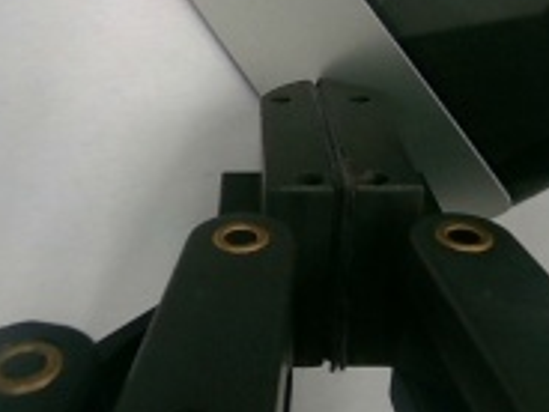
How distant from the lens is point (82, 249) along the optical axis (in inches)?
3.78

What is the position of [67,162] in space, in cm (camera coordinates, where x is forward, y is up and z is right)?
(9.9, 0.7, -3.2)

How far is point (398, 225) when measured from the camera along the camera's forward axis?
0.242 feet

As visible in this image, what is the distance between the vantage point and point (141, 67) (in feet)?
0.352

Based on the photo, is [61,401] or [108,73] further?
[108,73]

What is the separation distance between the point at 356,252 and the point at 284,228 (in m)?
0.012

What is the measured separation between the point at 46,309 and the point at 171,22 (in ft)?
0.172

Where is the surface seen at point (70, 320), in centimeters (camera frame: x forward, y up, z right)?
(9.3, -1.6, -2.9)

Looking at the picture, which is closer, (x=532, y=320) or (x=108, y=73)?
(x=532, y=320)

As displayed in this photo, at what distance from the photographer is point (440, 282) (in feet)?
0.204

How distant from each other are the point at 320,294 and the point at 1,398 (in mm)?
38

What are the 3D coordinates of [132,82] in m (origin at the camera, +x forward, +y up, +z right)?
(0.106, 0.021, -0.023)

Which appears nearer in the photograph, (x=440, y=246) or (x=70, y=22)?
(x=440, y=246)

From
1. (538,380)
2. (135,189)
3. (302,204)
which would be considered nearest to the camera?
(538,380)

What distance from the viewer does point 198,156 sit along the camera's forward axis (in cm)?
10.6

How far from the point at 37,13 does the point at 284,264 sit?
68 mm

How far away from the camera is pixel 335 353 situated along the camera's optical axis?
8.2 centimetres

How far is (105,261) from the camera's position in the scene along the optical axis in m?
0.097

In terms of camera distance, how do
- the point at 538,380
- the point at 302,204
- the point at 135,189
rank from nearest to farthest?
the point at 538,380, the point at 302,204, the point at 135,189

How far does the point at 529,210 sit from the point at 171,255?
0.231ft

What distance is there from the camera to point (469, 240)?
6.9cm

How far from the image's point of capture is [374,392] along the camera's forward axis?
0.103 meters

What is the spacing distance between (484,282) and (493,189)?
0.103 ft
